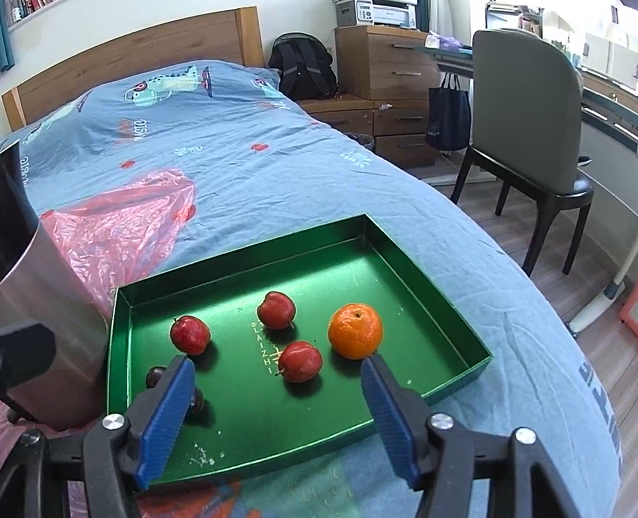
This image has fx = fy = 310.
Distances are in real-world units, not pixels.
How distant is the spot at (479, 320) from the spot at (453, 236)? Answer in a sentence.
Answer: Taking depth into account, the spot at (453, 236) and the spot at (479, 320) are 13.8 cm apart.
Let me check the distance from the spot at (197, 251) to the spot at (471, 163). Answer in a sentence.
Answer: A string stretched from the spot at (197, 251) to the spot at (471, 163) would measure 99.5 cm.
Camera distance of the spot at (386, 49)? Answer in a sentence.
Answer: Measured from the camera, the spot at (386, 49) is 131.1 cm away.
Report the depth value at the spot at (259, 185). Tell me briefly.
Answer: The spot at (259, 185) is at a depth of 50.6 cm.
